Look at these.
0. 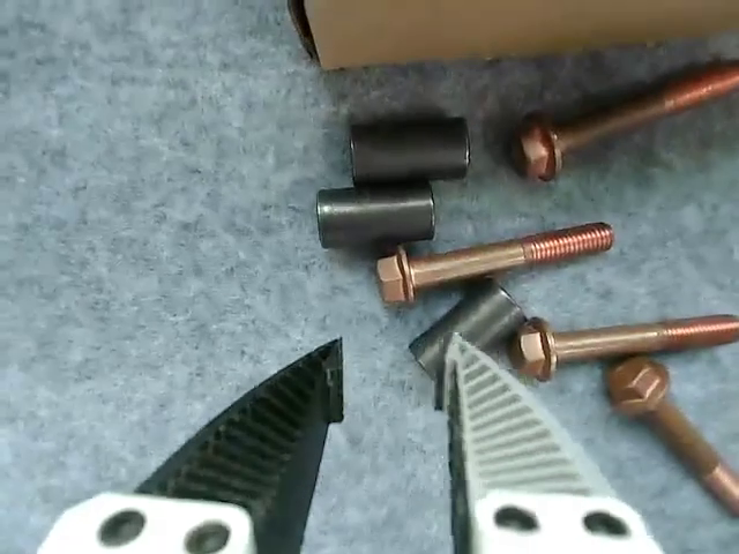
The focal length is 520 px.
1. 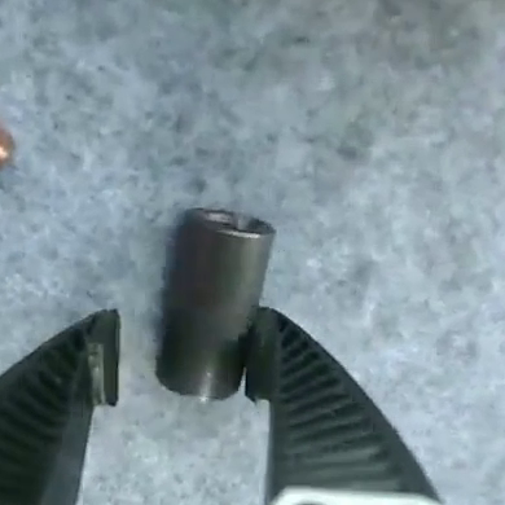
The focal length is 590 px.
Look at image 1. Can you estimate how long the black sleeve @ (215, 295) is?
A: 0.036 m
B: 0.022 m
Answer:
A
